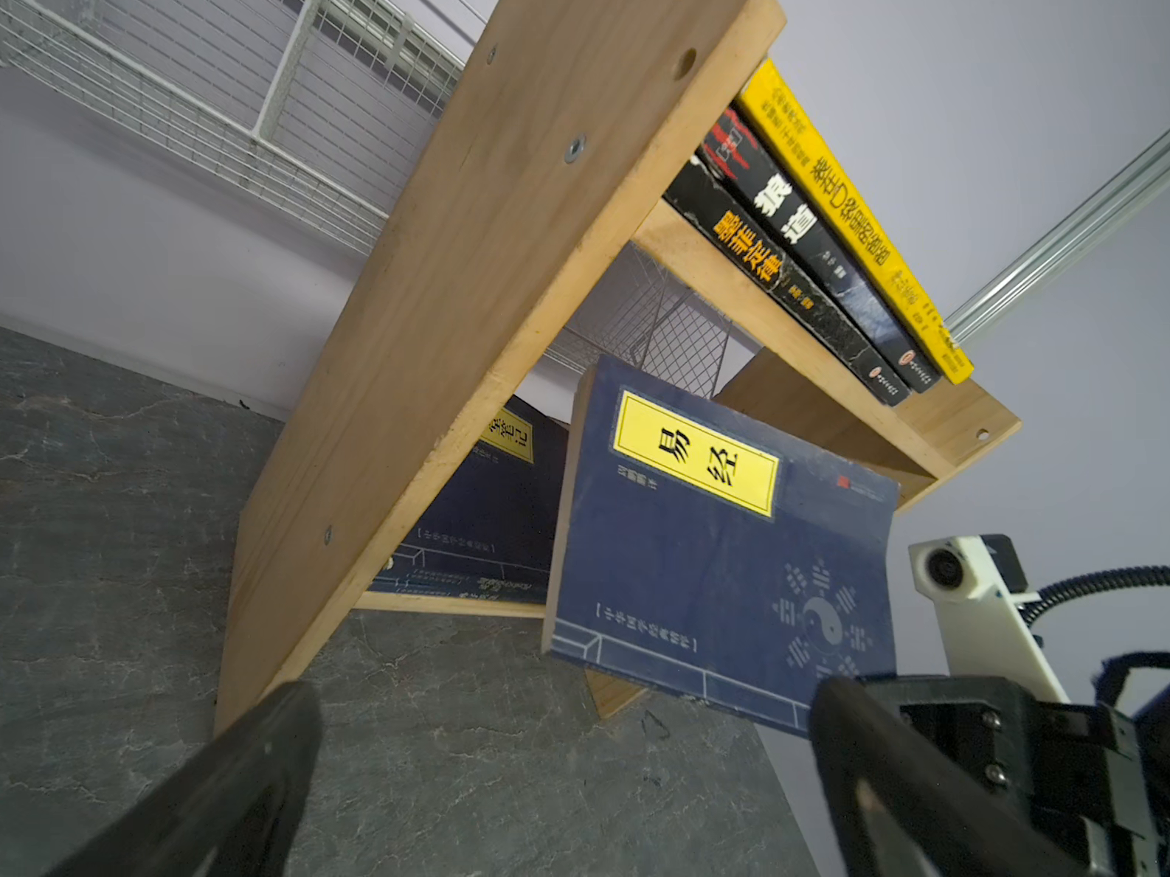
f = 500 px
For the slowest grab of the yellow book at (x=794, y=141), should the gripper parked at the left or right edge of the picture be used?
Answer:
left
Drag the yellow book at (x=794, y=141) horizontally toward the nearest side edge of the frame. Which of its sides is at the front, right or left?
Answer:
right
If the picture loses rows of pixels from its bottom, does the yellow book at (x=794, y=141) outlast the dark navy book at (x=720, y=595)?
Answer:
yes
